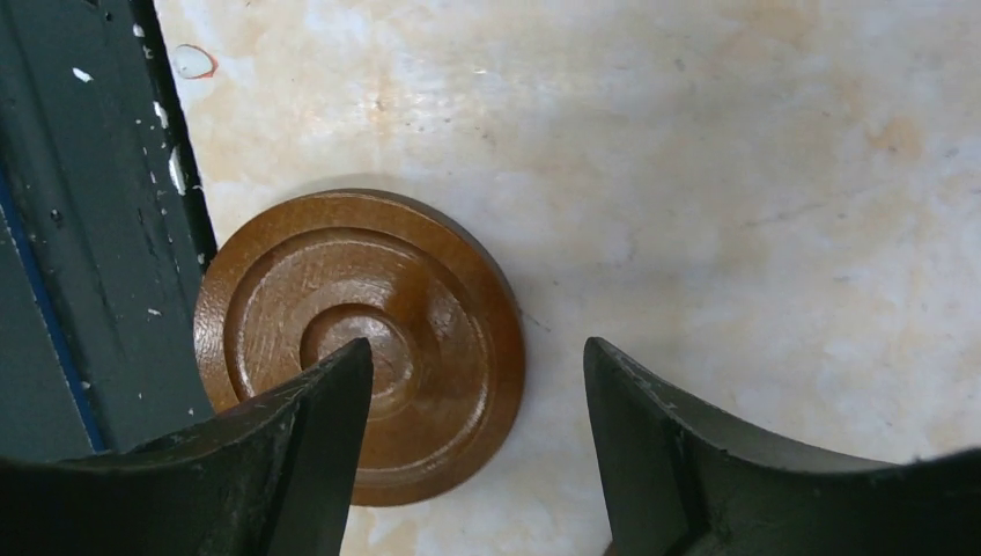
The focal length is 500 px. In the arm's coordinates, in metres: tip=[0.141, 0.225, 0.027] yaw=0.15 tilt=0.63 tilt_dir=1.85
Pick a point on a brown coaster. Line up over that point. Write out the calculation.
Brown coaster: at (348, 265)
Where the gripper would land: (480, 340)
Offset right in the picture ≈ -0.041 m
Offset up in the picture ≈ 0.022 m
Picture right, in the arm's axes = (cos(yaw), sin(yaw)) = (cos(0.15), sin(0.15)) = (0.989, 0.149)
Picture up, in the arm's axes = (-sin(yaw), cos(yaw)) = (-0.149, 0.989)
Move = offset right · picture right + offset up · picture up = -0.041 · (0.989, 0.149) + 0.022 · (-0.149, 0.989) = (-0.044, 0.016) m
Target = tip + move = (0.141, 0.225) + (-0.044, 0.016) = (0.097, 0.241) m
Distance to move = √((-0.044)² + 0.016²) = 0.047 m
Already lined up (within 0.02 m)? 0.047 ≥ 0.02, so no
